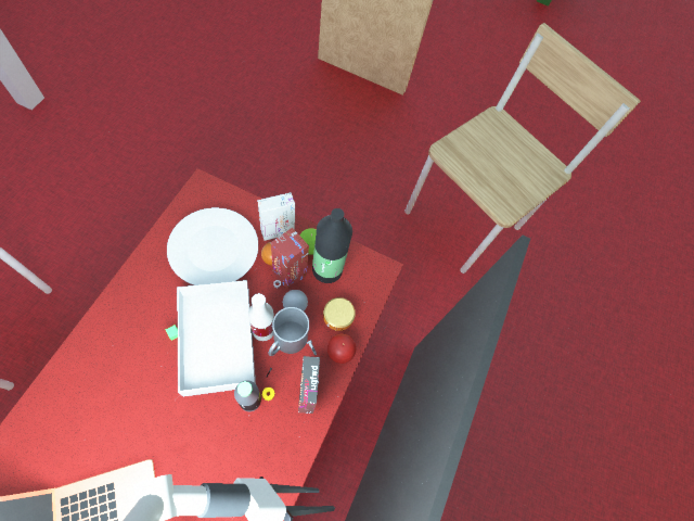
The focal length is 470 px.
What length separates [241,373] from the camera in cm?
119.2

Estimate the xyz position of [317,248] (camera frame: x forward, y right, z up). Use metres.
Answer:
(1.174, -0.075, 0.031)

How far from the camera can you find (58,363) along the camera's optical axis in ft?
3.797

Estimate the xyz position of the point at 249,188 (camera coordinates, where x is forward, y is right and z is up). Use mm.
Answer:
(2193, -453, 337)

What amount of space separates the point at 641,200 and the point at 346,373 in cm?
202.9

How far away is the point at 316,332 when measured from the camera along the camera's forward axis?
49.70 inches

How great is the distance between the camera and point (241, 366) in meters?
1.200

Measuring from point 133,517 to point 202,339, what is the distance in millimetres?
636

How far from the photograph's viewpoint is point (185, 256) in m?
1.306

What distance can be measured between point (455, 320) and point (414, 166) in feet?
3.908

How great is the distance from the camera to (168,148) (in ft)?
7.336

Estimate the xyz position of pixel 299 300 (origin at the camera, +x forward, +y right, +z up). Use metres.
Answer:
(1.228, -0.123, -0.103)

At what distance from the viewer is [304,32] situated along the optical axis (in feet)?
8.746

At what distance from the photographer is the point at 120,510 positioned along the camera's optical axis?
1.032 m

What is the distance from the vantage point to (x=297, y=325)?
1.261 meters

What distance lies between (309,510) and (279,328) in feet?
1.709

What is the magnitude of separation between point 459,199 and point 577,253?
24.20 inches

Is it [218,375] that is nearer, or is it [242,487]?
[242,487]

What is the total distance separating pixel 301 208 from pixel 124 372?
3.897 feet
